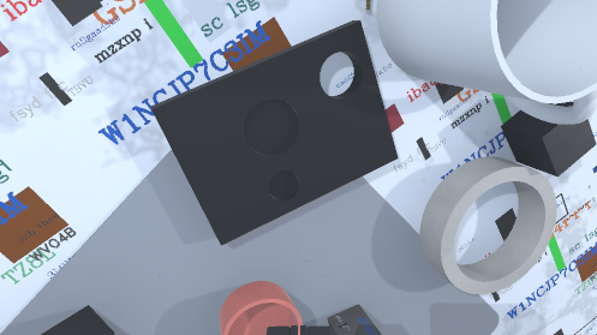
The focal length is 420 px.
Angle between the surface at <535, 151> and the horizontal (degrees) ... 90
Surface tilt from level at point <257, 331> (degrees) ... 0
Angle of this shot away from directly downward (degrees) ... 26
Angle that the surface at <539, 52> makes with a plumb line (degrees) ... 0
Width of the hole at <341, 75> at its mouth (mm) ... 26
